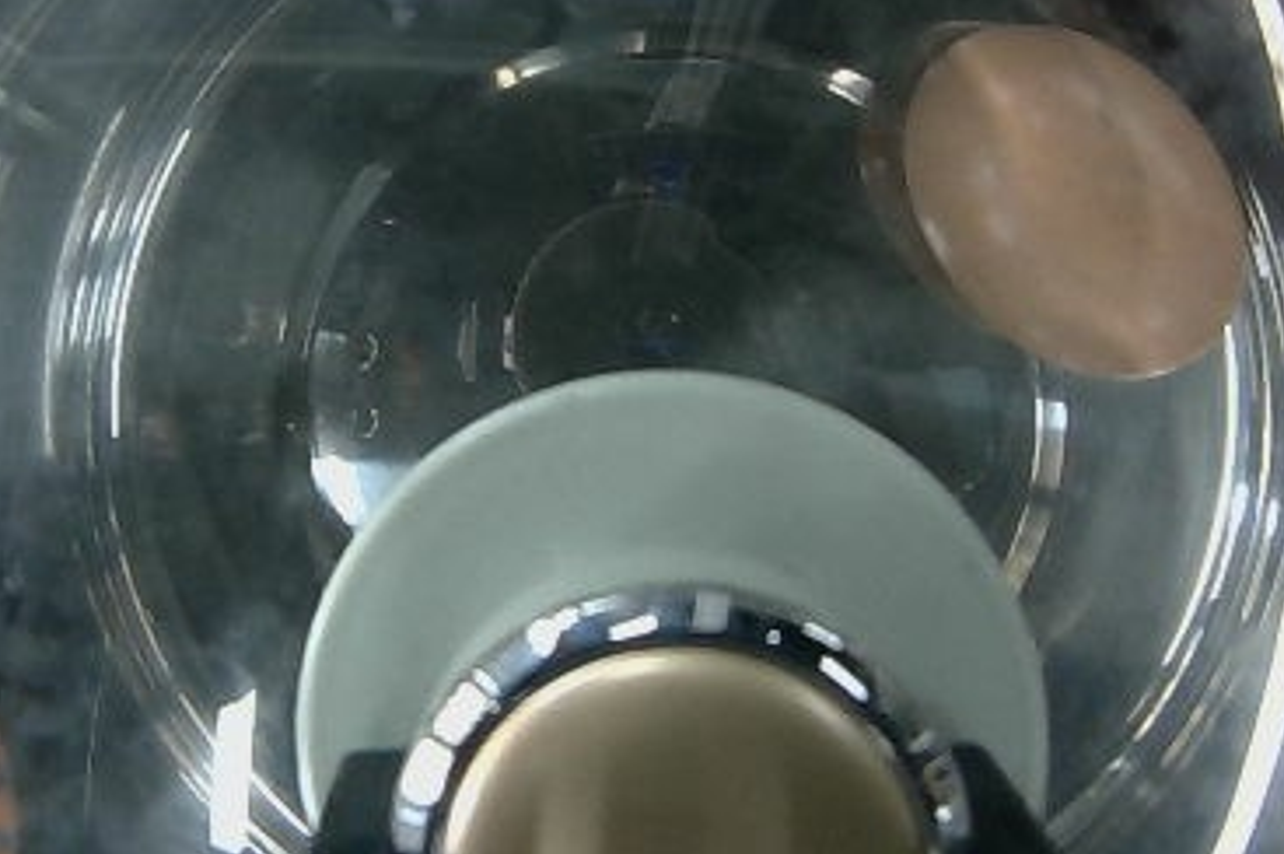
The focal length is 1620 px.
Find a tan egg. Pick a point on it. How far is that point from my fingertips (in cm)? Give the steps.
Where the fingertips would meet: pixel (662, 838), depth ≈ 16.0 cm
Tan egg: pixel (1072, 204), depth ≈ 22.4 cm
Ahead = object depth - fingertip depth = 22.4 - 16.0 = 6.4 cm
Right of the fingertips ≈ 6.1 cm
Down from the fingertips ≈ -6.4 cm
Distance = √(ahead² + right² + down²) = √(6.4² + 6.1² + (-6.4)²) = 10.9 cm
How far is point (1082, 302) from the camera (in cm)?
22.6
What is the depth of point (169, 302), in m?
0.232
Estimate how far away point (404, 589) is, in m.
0.157
